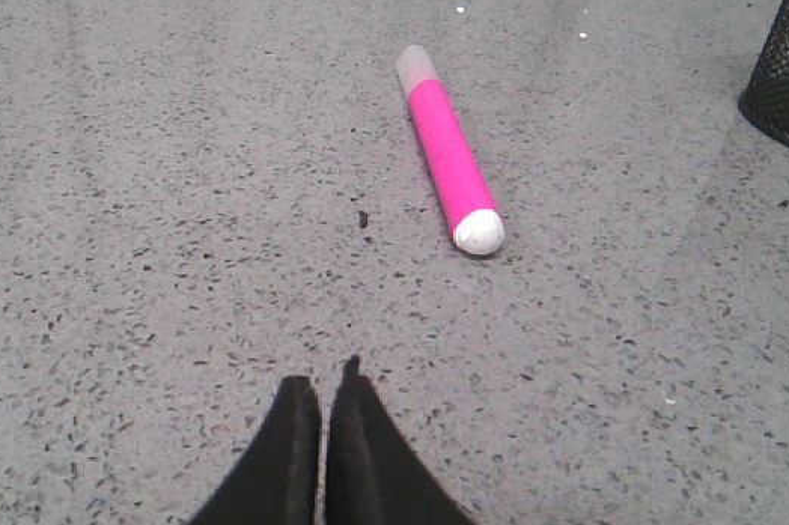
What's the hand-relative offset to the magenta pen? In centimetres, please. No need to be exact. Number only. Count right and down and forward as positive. (4, -1, 14)
